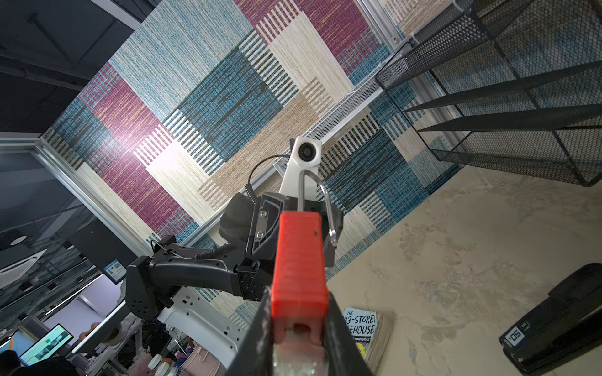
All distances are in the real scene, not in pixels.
The distance from the spot at pixel [482, 331] to the spot at pixel [287, 337] is 42.3 cm.
The Euclidean distance from the spot at pixel [157, 163] to the spot at pixel [149, 141] measures 6.7 cm.
The segment joining the spot at pixel [98, 97] and the spot at pixel [186, 203] has a length of 39.7 cm.
The z-distance from the camera to the spot at pixel [482, 331] is 33.1 cm.
